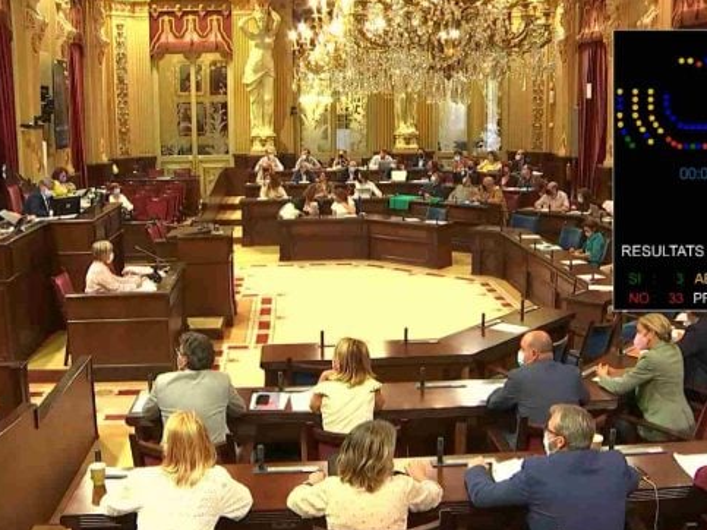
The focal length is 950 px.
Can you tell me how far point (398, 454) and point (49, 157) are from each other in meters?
11.5

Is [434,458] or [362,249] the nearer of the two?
[434,458]

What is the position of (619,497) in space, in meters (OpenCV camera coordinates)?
(0.99, 0.86, 3.53)

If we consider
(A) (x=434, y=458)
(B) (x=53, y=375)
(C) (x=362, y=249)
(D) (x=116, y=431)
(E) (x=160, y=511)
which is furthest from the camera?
(C) (x=362, y=249)

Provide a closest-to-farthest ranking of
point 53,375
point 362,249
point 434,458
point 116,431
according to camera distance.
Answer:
point 434,458 → point 116,431 → point 53,375 → point 362,249

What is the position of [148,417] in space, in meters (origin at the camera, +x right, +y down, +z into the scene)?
(-1.07, 0.80, 4.96)

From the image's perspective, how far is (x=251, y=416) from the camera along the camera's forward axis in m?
5.18

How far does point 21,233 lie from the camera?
8.83 metres

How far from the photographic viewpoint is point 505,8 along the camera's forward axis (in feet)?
34.7

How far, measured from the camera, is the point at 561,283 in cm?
983

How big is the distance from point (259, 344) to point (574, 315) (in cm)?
327

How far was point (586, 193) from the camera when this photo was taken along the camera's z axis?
43.4ft

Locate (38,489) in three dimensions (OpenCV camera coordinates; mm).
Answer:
(-1719, 1228, 5180)

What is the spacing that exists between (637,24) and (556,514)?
13069 mm

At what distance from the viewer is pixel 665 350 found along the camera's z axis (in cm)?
518

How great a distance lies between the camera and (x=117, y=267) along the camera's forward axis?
1152cm

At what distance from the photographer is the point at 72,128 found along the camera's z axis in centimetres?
1700

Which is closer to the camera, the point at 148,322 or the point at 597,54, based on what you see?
the point at 148,322

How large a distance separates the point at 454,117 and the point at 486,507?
18.5m

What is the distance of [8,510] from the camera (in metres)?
4.61

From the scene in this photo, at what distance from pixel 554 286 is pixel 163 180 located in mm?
9878

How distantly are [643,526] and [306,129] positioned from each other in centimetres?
1835

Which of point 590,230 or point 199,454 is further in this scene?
point 590,230
